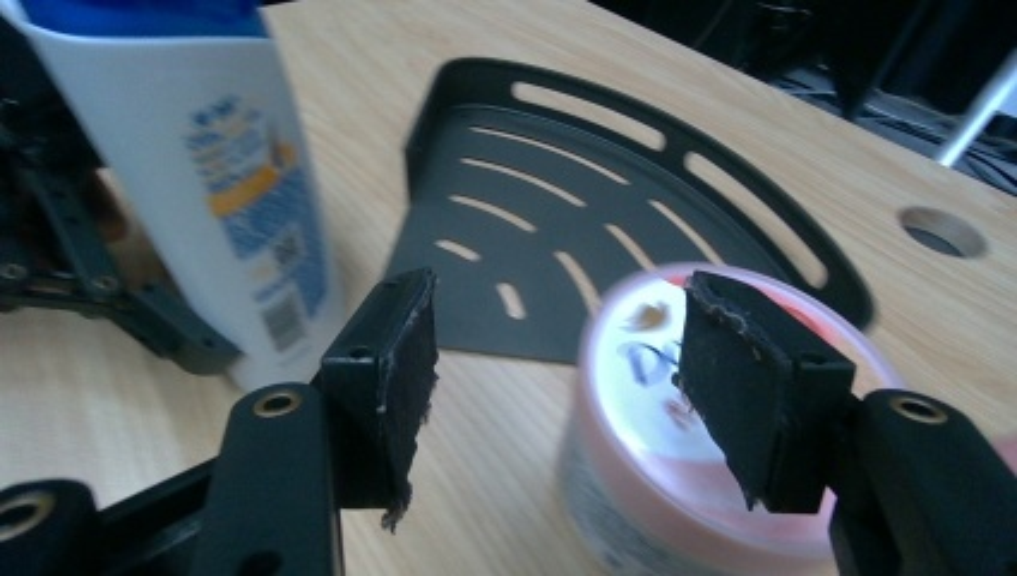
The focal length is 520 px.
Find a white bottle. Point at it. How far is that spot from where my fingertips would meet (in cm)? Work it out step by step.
Where the fingertips would meet: pixel (548, 327), depth: about 11.2 cm
White bottle: pixel (178, 97), depth: about 13.0 cm
Forward = object depth - fingertip depth = 13.0 - 11.2 = 1.8 cm
Right of the fingertips: about -9.2 cm
Down from the fingertips: about -5.7 cm
Distance = sqrt(forward^2 + right^2 + down^2) = sqrt(1.8^2 + (-9.2)^2 + (-5.7)^2) = 11.0 cm
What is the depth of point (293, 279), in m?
0.186
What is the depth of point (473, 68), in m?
0.363
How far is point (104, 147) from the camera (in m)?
0.137
